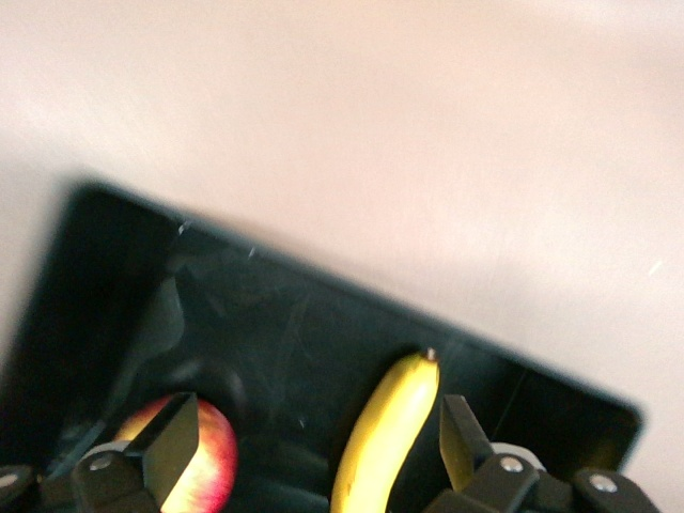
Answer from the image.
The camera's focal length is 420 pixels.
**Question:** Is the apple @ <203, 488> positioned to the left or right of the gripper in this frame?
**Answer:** left

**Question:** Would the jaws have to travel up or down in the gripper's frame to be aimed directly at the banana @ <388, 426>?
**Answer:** down

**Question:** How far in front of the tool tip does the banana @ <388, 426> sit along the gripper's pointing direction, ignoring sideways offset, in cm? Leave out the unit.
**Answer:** 10.5

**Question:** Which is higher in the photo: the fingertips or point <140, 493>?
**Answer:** the fingertips

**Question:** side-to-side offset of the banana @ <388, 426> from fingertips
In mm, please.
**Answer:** right 39

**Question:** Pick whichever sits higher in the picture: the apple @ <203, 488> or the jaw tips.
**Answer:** the jaw tips

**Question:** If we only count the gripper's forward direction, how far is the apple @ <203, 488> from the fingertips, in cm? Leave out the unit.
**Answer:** 6.9

